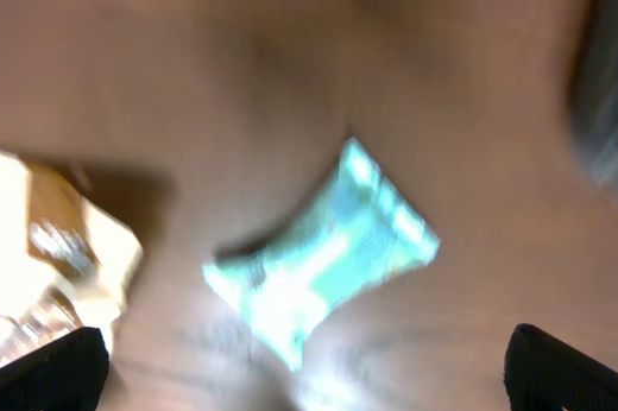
How far is the tan twisted packet at (49, 253) from where the fingertips are?
23.2 centimetres

How far are the tips of the gripper jaws from the teal packet at (360, 238)?
14.8 centimetres

